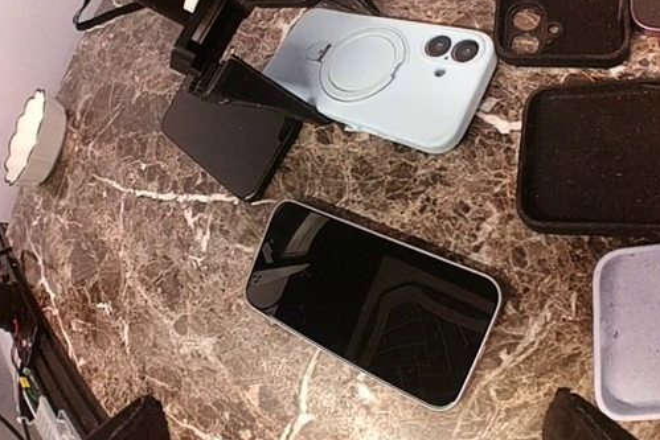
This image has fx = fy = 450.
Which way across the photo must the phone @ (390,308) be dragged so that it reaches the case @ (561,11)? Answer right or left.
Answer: right
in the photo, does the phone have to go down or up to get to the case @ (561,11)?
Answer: up
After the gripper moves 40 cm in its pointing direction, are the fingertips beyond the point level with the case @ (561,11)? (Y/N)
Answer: Y
